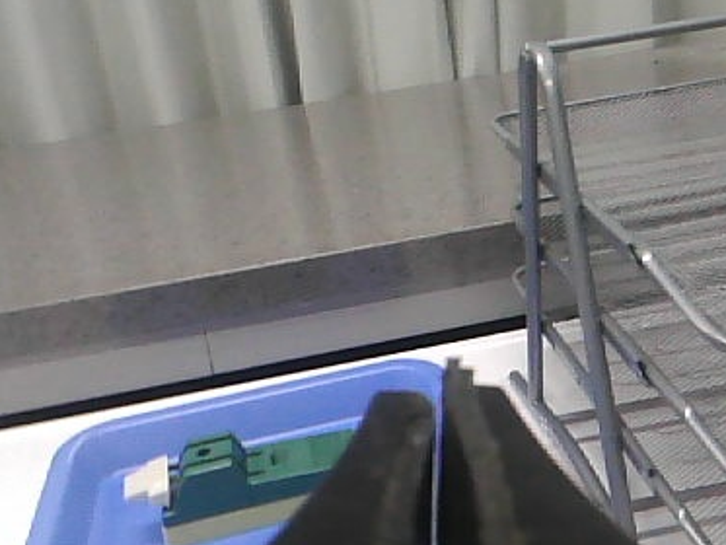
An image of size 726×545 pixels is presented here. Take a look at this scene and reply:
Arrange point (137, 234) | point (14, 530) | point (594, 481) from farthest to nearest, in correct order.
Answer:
1. point (137, 234)
2. point (14, 530)
3. point (594, 481)

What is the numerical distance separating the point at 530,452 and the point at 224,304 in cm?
64.9

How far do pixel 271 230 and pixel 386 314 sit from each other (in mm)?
124

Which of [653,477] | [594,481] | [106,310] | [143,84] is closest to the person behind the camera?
[653,477]

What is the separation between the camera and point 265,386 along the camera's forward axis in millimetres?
739

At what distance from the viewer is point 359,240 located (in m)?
0.750

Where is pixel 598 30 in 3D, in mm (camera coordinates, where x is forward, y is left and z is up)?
(1331, -336, 346)

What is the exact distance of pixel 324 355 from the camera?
0.771 meters

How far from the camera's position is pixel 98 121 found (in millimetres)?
1298

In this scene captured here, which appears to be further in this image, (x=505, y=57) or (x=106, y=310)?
(x=505, y=57)

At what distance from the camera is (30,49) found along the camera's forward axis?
1222mm

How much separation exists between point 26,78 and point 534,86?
0.925m

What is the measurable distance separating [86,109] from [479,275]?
0.729m

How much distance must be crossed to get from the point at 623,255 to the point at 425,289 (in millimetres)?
350

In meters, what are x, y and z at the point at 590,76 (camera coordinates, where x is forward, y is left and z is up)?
(1.198, -0.292, 0.251)

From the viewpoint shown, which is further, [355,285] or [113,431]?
[355,285]

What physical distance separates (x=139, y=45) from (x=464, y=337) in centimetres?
67.9

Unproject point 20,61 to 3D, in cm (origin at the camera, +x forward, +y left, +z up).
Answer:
(123.5, 43.0, 26.7)

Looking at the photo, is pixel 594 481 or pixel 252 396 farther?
pixel 252 396

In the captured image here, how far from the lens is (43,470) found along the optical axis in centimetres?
68.8

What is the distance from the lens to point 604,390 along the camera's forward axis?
0.474 meters

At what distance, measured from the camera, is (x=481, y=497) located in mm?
91

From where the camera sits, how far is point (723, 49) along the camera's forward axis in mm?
1207
